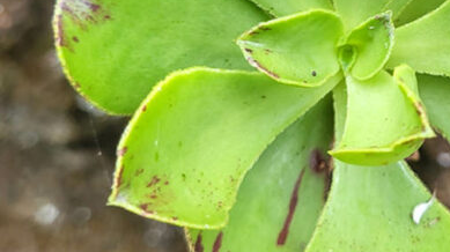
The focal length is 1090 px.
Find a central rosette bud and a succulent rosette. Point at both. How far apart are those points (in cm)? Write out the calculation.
Central rosette bud: at (353, 76), depth ≈ 27.3 cm
Succulent rosette: at (347, 43), depth ≈ 27.5 cm
Difference across the image ≈ 0.9 cm
Depth difference = 27.5 - 27.3 = 0.2 cm
Total distance = √(difference across the image² + depth difference²) = √(0.9² + 0.2²) = 0.9 cm
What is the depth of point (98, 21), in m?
0.257
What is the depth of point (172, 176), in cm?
25.7
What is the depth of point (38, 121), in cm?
37.0
